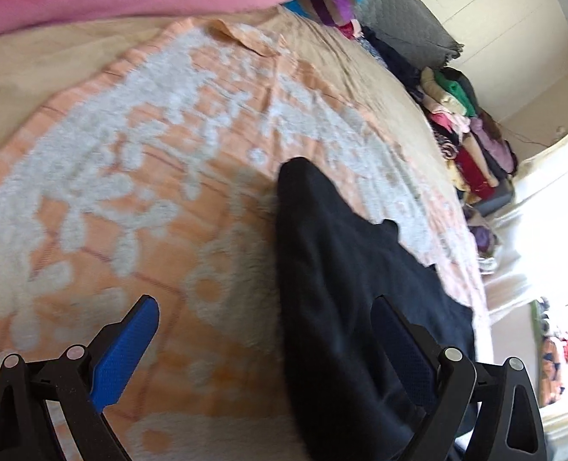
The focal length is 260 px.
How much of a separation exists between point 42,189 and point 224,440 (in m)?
0.175

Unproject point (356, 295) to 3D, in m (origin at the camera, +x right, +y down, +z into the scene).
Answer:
(0.047, 0.041, 0.161)

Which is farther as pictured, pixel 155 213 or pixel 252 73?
pixel 252 73

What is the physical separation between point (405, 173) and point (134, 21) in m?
0.491

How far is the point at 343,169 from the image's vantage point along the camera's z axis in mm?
307

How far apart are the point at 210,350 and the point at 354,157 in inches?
11.73

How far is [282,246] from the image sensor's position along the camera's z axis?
0.156m

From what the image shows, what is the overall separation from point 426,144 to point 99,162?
3.434 ft

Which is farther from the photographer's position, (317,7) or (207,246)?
(317,7)

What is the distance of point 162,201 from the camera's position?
0.480 ft

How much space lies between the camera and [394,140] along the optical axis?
550mm

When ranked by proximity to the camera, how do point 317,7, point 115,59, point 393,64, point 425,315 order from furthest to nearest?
point 393,64 → point 317,7 → point 425,315 → point 115,59

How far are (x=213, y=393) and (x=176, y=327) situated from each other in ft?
0.139

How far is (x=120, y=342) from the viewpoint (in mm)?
66

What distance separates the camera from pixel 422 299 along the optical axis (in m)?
0.246

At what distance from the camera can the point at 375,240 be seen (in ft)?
0.734

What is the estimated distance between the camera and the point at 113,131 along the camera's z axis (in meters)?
0.139

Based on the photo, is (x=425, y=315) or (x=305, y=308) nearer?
(x=305, y=308)

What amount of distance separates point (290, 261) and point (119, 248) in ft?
0.316

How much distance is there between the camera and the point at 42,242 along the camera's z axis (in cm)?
9.3

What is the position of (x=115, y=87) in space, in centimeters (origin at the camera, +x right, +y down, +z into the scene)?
(-13.0, -11.3, 15.3)

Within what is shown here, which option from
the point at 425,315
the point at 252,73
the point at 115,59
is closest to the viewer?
the point at 115,59

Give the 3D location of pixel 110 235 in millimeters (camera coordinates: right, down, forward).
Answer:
(-93, 3, 119)
